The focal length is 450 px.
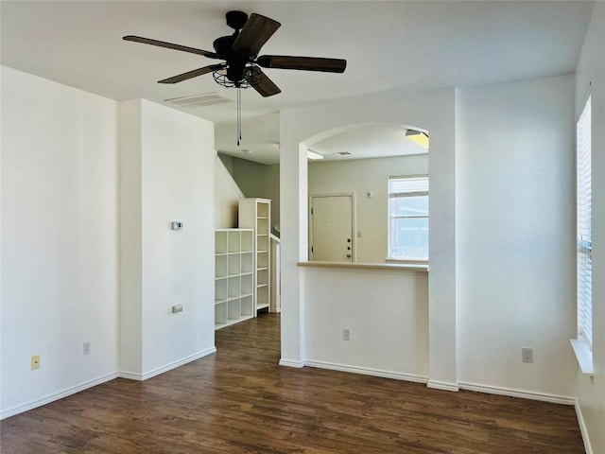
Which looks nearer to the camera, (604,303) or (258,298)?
(604,303)

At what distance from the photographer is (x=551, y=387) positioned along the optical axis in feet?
11.4

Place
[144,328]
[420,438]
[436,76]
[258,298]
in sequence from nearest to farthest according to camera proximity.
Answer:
[420,438] < [436,76] < [144,328] < [258,298]

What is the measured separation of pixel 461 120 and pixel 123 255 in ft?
10.5

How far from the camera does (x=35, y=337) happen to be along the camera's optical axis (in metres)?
3.39

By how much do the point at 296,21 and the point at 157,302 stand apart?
9.30 feet

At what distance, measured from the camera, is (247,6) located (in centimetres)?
232

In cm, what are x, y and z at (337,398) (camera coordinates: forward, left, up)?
(355, -28, -135)

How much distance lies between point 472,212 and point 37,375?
365 cm

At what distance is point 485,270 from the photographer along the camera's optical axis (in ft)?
12.1

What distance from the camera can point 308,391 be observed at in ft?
12.2

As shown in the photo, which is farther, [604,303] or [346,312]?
[346,312]

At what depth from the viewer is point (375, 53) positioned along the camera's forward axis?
2.97 metres

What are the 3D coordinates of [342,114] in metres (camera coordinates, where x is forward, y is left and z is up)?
(4.18, -0.37, 1.04)

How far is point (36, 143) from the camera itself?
134 inches

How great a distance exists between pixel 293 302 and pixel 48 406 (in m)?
2.18

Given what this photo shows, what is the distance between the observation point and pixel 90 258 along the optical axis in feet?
12.7

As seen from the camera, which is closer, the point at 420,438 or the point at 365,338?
the point at 420,438

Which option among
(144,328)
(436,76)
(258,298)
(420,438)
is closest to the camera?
(420,438)

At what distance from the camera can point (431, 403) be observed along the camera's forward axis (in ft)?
11.3

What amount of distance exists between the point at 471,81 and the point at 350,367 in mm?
2703

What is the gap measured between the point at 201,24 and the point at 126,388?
296 centimetres

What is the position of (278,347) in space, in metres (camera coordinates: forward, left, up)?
(5.06, 0.27, -1.36)
